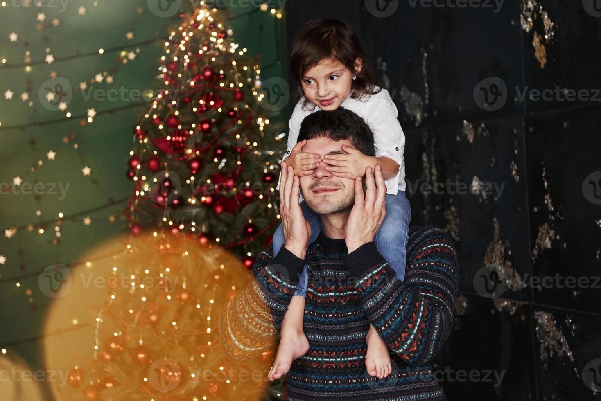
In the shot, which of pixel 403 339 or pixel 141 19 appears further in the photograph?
pixel 141 19

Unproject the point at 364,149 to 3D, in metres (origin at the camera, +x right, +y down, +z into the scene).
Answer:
(0.20, -0.16, 2.02)

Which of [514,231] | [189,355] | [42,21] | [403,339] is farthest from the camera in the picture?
[42,21]

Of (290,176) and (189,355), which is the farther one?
(189,355)

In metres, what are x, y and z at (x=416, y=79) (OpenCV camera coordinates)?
(0.64, -0.67, 3.53)

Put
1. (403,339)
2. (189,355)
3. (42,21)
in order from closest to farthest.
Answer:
(403,339) < (189,355) < (42,21)

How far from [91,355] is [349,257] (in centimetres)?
368

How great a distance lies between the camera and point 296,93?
307 cm

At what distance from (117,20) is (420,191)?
3.05 m

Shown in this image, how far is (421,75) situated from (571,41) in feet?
3.96

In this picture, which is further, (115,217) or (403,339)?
(115,217)

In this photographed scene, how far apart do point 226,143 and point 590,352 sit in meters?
2.32

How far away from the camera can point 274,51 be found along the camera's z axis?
579 centimetres

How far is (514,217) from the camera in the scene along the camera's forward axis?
274cm

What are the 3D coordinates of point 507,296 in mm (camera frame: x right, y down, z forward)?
(913, 424, 2807)

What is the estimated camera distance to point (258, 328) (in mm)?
1811

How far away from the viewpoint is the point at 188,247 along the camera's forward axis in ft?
12.2

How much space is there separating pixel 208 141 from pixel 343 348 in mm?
2276

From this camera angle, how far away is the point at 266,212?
154 inches

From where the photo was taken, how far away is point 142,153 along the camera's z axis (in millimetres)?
3912

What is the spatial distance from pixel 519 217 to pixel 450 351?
0.93 meters

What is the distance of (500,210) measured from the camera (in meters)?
2.83

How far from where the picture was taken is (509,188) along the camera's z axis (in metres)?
2.75
